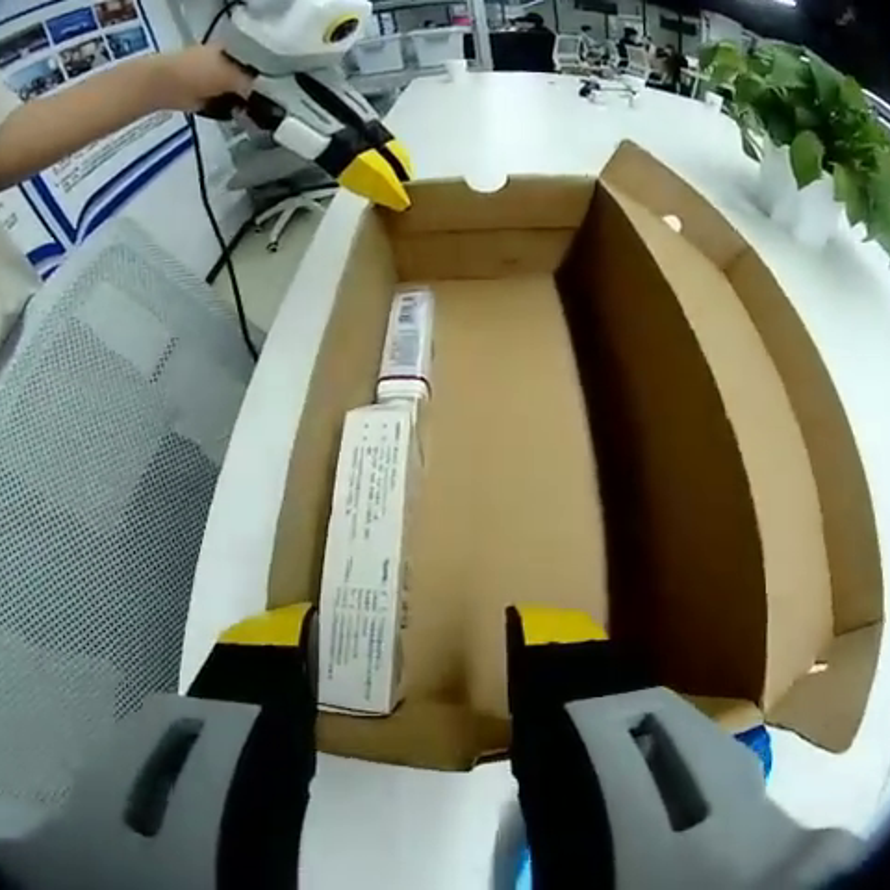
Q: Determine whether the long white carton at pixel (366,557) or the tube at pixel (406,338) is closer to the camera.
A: the long white carton
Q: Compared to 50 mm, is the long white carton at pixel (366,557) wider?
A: nope
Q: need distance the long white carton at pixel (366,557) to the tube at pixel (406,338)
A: 0.137 m
